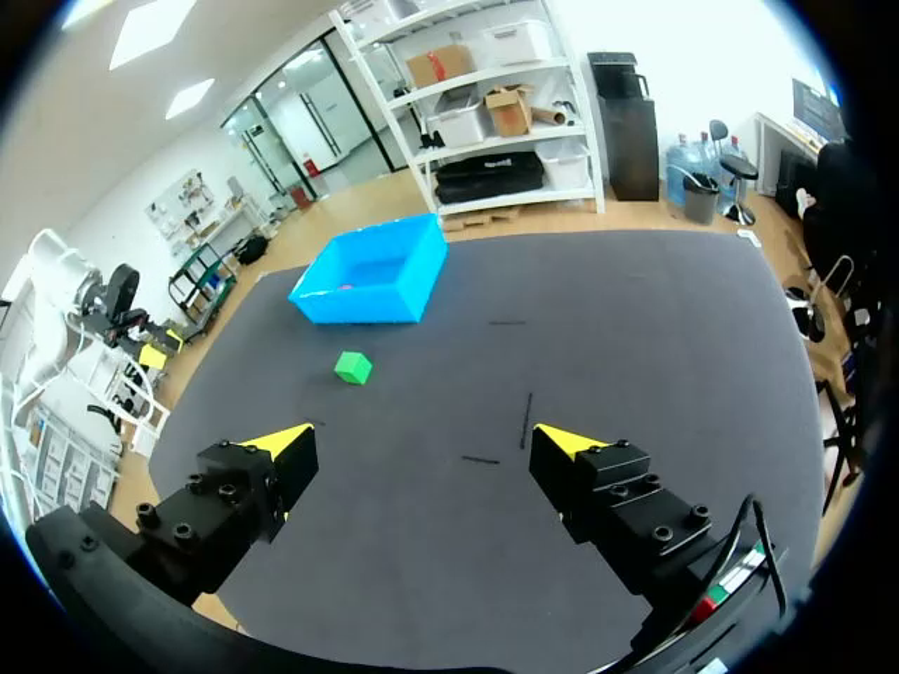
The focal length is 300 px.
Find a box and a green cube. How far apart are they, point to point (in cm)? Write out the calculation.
Box: pixel (377, 294), depth ~ 37.1 cm
Green cube: pixel (351, 368), depth ~ 35.3 cm
Offset in the image plane ~ 9.7 cm
Depth offset = 37.1 - 35.3 = 1.8 cm
Straight-line distance = sqrt(offset in the image plane**2 + depth offset**2) = sqrt(9.7**2 + 1.8**2) = 9.9 cm
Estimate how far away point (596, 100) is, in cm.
123.3
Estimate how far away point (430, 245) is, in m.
0.420
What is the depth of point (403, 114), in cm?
259.7
